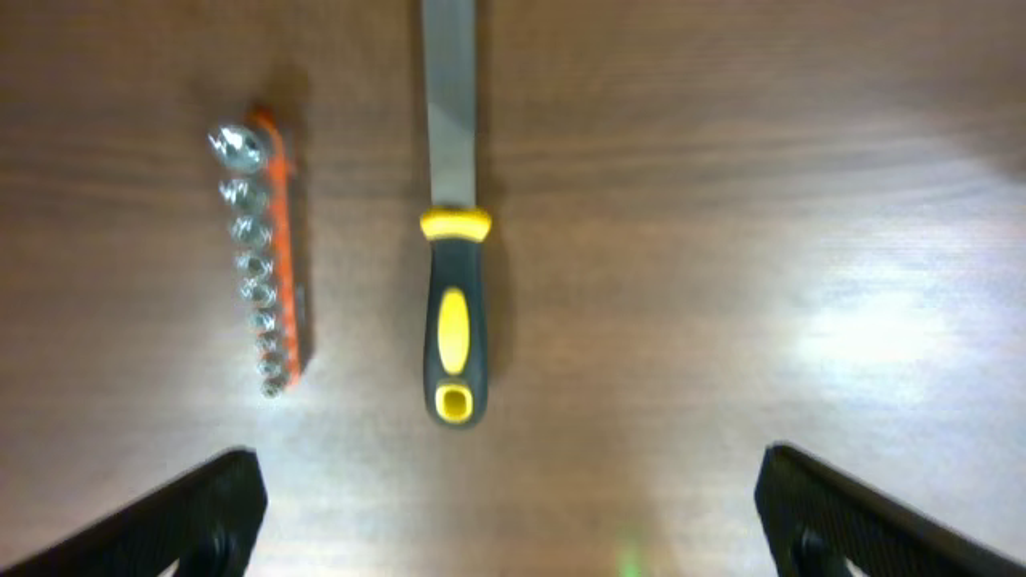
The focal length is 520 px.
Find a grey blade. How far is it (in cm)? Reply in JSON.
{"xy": [446, 112], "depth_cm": 17.7}
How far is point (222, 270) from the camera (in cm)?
21.5
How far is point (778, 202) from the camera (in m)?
0.20
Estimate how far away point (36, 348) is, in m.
0.24
